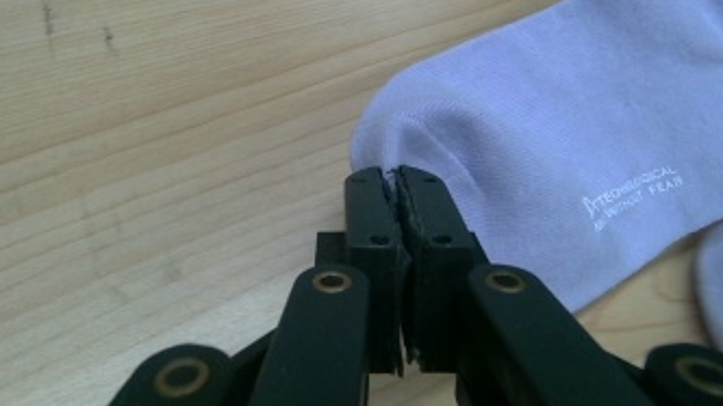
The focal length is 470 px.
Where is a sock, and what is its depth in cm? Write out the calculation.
Location: (595, 120)
Endpoints: (552, 10), (670, 242)
Apparent span = sqrt((670 - 552)^2 + (242 - 10)^2) = 260 px
True span ≈ 9.0 cm
Depth = focal length * true span / apparent span = 470 * 9.0 / 260 = 16.3 cm
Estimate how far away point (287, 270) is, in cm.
14.6
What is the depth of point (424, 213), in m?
0.087
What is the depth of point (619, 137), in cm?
16.2
